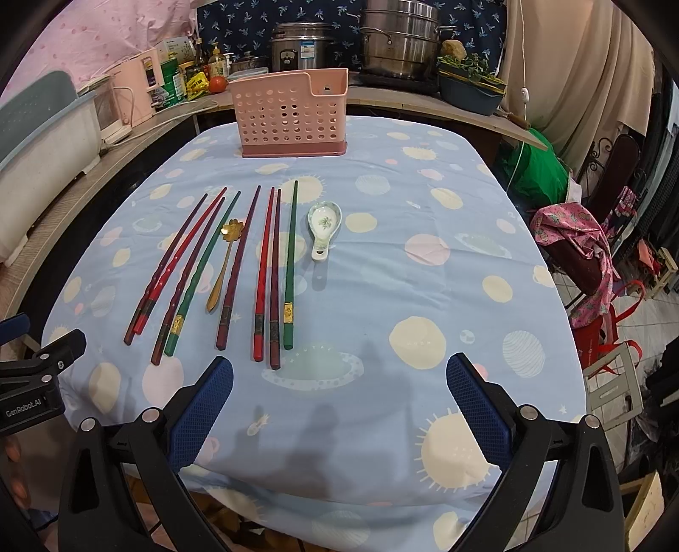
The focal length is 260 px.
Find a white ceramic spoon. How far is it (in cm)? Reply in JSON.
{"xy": [323, 224], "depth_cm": 28.5}
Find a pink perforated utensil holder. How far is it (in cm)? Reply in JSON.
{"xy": [293, 116], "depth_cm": 34.3}
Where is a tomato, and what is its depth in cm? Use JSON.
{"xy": [218, 83], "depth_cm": 69.9}
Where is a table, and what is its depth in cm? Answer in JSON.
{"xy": [509, 297], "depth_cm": 22.9}
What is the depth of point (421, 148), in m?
0.431
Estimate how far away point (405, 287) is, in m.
0.236
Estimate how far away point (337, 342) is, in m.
0.204
